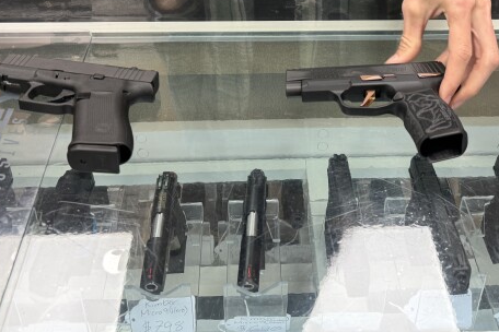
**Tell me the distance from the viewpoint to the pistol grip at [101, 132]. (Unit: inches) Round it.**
About 35 in from the camera.

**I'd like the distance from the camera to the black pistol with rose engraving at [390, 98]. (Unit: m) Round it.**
0.93 m from the camera.

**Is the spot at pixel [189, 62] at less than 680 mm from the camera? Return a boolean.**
false

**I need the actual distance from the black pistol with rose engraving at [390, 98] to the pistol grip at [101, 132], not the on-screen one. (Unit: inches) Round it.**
I'd say 11 in.

